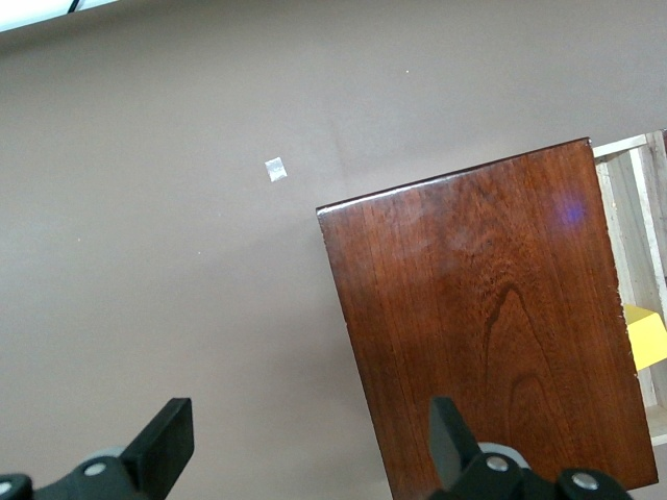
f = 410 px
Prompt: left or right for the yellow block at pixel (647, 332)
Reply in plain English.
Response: Measured against the claw, the yellow block at pixel (647, 332) lies right.

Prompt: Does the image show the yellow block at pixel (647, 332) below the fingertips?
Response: No.

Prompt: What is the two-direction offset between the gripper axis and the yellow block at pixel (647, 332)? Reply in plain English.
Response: The sideways and vertical offset from the gripper's axis to the yellow block at pixel (647, 332) is 33.8 centimeters to the right and 4.3 centimeters down.

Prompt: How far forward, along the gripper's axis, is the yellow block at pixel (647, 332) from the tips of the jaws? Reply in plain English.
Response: The yellow block at pixel (647, 332) lies ahead of the gripper tips, along the gripper axis, by 25.6 centimeters.

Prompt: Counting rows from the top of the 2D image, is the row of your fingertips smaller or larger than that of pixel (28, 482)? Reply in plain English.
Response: The row number is smaller for the fingertips.

